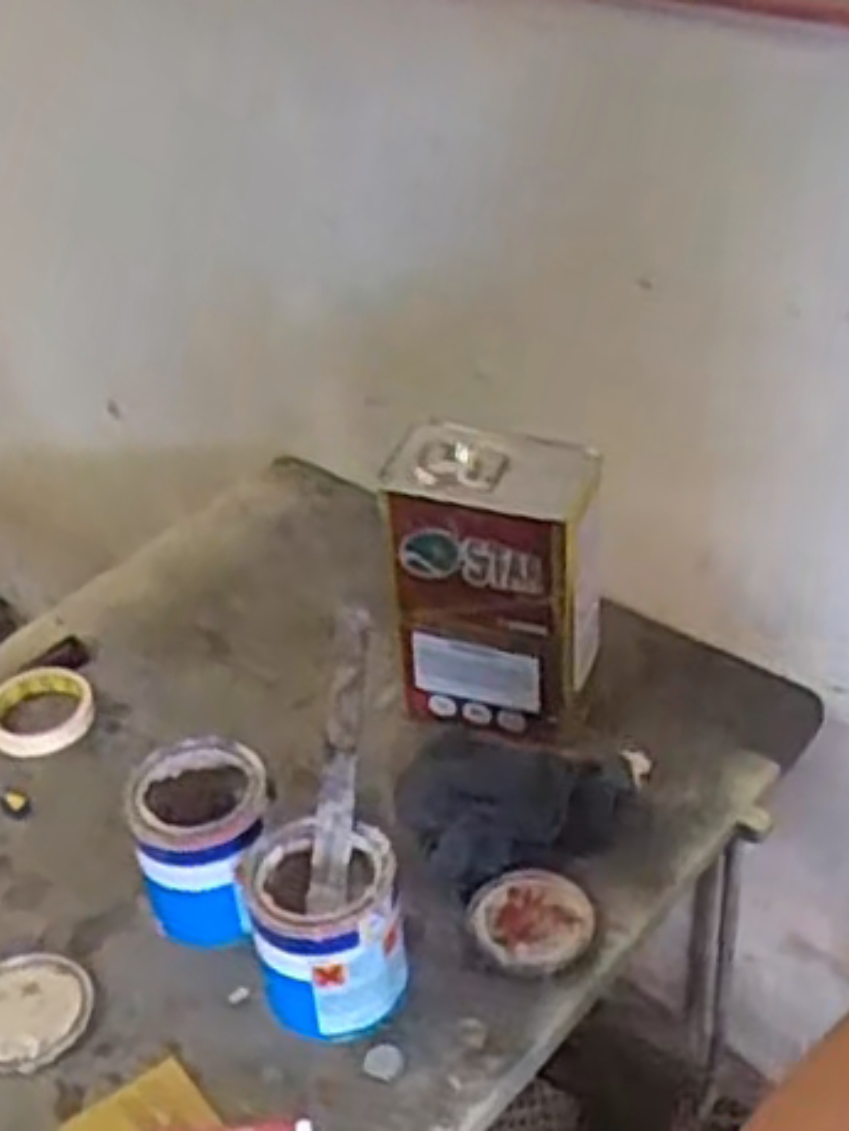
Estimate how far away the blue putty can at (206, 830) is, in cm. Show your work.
Edges: (197, 737), (197, 947)
Actual size ≈ 16.0 cm
Size in the image = 947 - 737 = 210 px
Focal length ≈ 1500 px
Depth = focal length * actual size / size in the image = 1500 * 16.0 / 210 = 114.3 cm
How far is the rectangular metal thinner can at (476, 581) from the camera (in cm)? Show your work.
Edges: (492, 432), (494, 733)
Actual size ≈ 25.8 cm
Size in the image = sqrt((494 - 492)^2 + (733 - 432)^2) = 301 px
Depth = focal length * actual size / size in the image = 1500 * 25.8 / 301 = 128.6 cm
